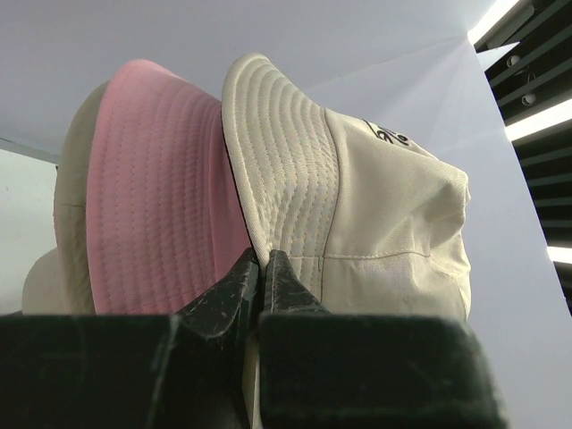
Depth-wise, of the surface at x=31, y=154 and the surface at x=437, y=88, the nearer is the surface at x=31, y=154.
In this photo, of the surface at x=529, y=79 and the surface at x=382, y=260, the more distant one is the surface at x=529, y=79.
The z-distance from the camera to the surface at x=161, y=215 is 171 mm.
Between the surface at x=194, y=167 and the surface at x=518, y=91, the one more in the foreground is the surface at x=194, y=167.
